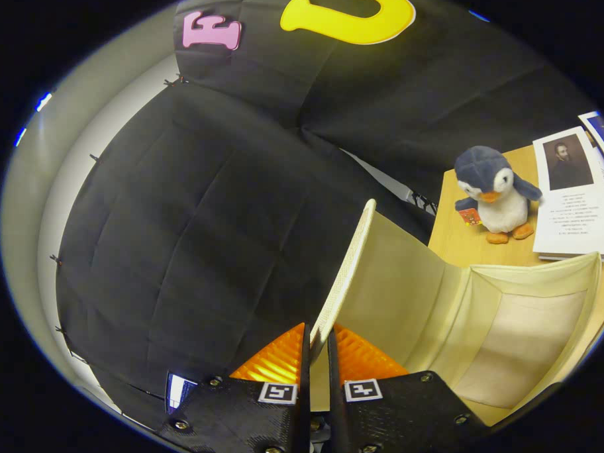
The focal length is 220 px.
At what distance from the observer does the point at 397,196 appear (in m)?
0.954

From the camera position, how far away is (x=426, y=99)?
1.444 ft

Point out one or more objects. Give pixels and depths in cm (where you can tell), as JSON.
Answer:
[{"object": "portrait", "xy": [566, 162]}, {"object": "wooden tabletop", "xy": [463, 244], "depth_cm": 45.6}]

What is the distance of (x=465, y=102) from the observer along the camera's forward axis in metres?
0.357

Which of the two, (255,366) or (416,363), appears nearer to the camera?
(255,366)

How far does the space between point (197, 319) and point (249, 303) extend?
23.3cm

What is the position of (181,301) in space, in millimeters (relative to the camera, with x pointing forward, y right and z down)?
(705, -476, 321)

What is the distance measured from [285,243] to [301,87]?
677mm

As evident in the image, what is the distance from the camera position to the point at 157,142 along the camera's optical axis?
2.410ft

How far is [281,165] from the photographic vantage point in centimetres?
82.6

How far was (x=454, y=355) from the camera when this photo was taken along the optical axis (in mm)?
178

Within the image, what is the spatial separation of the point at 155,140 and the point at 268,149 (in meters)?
0.536

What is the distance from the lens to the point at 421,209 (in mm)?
937

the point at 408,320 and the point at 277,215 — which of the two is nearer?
the point at 408,320

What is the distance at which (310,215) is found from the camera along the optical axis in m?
0.837

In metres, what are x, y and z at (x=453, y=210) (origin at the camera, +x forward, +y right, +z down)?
(0.551, 0.462, -0.062)

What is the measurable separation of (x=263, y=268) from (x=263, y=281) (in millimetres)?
58
